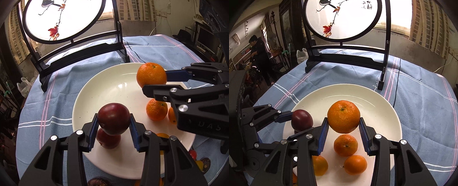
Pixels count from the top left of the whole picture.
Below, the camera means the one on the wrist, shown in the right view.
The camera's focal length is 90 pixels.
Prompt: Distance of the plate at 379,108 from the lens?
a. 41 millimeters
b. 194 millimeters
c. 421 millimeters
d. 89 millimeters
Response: b. 194 millimeters

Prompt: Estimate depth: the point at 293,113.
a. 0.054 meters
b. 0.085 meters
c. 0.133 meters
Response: c. 0.133 meters

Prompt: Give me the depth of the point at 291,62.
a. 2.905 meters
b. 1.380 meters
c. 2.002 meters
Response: b. 1.380 meters

